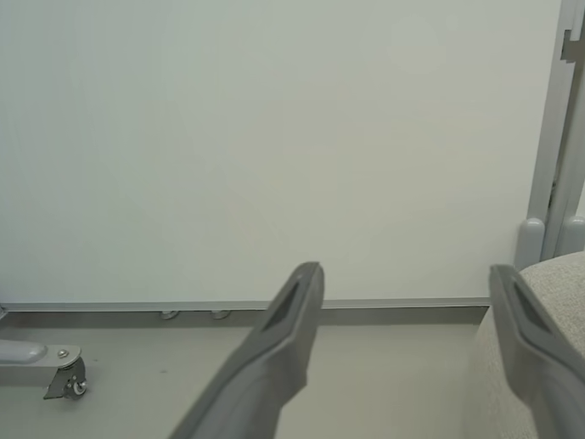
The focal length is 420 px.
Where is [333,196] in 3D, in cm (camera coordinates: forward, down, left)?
(66.3, -3.7, -6.4)

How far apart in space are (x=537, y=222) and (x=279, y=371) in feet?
2.079

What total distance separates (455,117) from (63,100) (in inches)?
21.94

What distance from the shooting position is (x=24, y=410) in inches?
30.58

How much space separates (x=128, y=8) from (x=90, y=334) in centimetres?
62.9

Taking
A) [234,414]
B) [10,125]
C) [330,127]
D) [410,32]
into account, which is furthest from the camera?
[10,125]

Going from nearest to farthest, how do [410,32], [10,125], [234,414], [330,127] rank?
[234,414] → [410,32] → [330,127] → [10,125]

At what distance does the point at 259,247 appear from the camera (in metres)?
0.734

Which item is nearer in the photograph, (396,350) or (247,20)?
(247,20)

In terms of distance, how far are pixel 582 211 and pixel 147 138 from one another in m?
0.671

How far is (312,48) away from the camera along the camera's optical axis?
1.897 feet

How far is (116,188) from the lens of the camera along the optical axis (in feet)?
2.441

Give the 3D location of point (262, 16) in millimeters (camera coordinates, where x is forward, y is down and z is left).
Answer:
(577, -253, 32)

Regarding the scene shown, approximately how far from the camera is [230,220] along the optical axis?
723 mm

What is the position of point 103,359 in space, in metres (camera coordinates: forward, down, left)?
(0.859, 0.269, 0.355)

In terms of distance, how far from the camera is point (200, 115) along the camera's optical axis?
65.5cm

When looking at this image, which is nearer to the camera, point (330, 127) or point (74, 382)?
point (330, 127)

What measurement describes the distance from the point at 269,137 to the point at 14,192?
0.444 metres

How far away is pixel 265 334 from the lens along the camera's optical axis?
0.089m

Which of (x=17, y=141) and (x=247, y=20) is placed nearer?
(x=247, y=20)

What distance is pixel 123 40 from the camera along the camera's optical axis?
63.4cm

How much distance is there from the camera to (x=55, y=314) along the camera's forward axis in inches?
40.10

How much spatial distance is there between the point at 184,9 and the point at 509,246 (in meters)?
0.567
